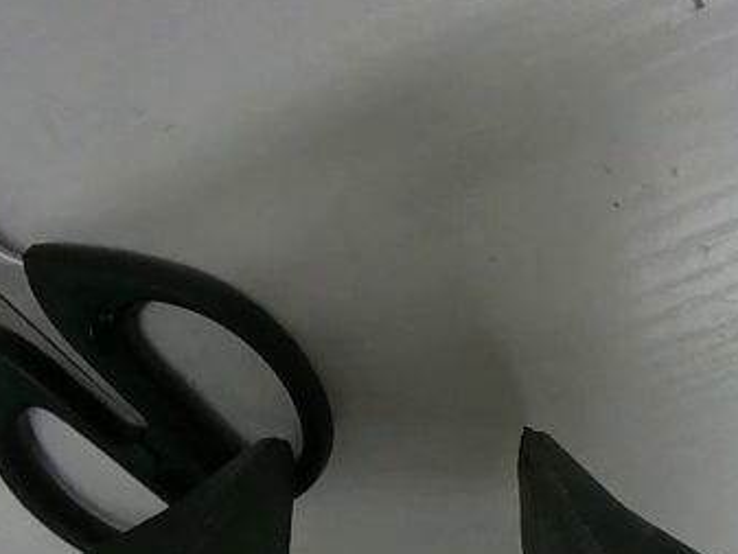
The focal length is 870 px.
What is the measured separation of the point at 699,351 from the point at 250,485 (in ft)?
0.252

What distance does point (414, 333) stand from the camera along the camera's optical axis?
148 mm

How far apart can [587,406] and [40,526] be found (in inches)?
4.47

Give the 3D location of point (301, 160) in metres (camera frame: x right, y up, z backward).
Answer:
(-0.010, 0.018, -0.139)

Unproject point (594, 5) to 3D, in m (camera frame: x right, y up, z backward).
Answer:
(0.032, 0.038, -0.123)

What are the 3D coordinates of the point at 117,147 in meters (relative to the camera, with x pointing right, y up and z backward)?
(-0.040, 0.020, -0.143)

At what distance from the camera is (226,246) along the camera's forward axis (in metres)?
0.147

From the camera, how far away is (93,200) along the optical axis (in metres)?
0.148

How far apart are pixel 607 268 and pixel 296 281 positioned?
51 millimetres

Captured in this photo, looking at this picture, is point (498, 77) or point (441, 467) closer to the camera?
point (498, 77)

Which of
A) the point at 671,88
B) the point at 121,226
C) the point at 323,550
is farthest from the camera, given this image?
the point at 323,550

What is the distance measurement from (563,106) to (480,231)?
23 mm

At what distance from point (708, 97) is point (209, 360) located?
9.3 centimetres

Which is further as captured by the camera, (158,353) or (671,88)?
(158,353)

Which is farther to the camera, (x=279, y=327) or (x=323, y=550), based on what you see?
(x=323, y=550)

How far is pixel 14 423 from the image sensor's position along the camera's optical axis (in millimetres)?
164

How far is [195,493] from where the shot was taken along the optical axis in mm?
113

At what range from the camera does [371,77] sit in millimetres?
132

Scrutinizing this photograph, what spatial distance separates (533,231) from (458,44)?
31 millimetres

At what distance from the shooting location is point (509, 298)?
5.62 inches

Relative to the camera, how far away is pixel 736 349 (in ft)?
0.458

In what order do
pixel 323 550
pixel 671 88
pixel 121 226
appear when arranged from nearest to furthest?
pixel 671 88, pixel 121 226, pixel 323 550

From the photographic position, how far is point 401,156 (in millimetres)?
136
